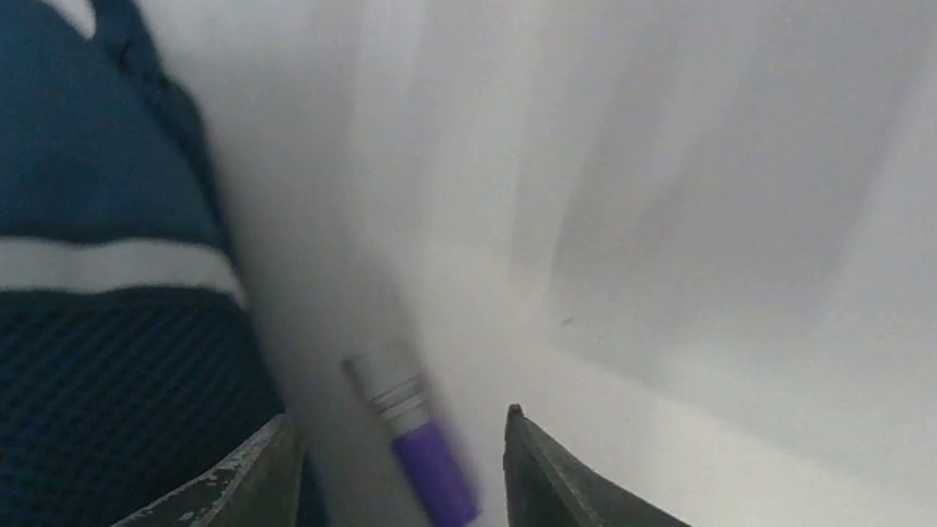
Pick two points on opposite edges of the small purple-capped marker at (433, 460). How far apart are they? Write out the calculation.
Actual size: about 5.6 cm
Opposite edges: (372, 350), (468, 523)
Apparent size = sqrt((468 - 372)^2 + (523 - 350)^2) = 198 px
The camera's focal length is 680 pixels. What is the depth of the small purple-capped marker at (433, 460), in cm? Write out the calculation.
Distance = focal length * actual size / apparent size = 680 * 5.6 / 198 = 19.2 cm
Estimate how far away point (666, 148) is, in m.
0.137
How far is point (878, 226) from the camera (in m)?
0.118
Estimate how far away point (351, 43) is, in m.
0.177
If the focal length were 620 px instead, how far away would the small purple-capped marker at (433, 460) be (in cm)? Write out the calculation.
Distance = focal length * actual size / apparent size = 620 * 5.6 / 198 = 17.5 cm
